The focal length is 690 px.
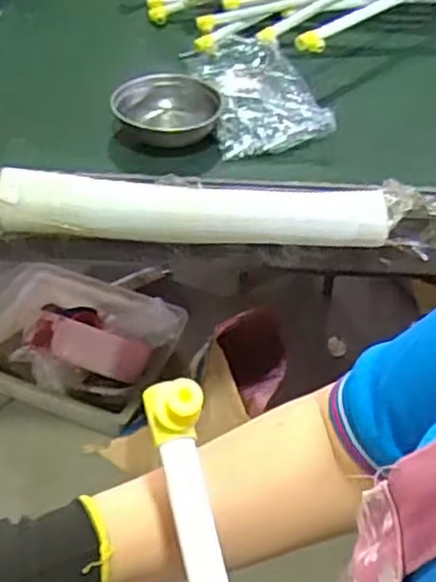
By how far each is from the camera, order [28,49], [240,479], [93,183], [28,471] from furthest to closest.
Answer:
[28,471], [28,49], [93,183], [240,479]

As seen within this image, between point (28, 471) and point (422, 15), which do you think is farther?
point (28, 471)

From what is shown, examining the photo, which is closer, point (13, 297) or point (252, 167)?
point (252, 167)

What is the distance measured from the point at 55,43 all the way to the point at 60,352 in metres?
0.705

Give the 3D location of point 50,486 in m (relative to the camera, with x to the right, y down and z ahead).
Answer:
(-0.388, 0.454, 1.600)

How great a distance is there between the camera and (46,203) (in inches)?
33.73

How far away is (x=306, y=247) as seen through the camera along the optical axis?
920 mm

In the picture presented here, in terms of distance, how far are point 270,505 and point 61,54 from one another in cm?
118.7

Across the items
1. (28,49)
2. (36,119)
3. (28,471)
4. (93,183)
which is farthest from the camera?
(28,471)

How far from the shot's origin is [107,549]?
1.105ft

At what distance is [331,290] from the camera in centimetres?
172.8

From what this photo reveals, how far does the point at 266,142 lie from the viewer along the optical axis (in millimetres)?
981

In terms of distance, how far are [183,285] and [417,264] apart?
994mm

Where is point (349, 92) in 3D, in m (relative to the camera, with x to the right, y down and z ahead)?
(0.218, -0.327, 1.139)

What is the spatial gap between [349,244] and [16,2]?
0.872 m

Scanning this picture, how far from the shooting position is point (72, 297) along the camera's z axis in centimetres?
189.8

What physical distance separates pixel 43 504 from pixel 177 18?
1086 millimetres

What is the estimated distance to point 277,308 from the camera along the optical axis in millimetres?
1588

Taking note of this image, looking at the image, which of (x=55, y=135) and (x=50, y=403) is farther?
(x=50, y=403)

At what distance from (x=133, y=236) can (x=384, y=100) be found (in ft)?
1.734

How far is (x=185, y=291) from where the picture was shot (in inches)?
74.26

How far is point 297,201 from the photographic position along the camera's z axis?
34.01 inches

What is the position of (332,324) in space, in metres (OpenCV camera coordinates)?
(0.301, 0.089, 1.806)
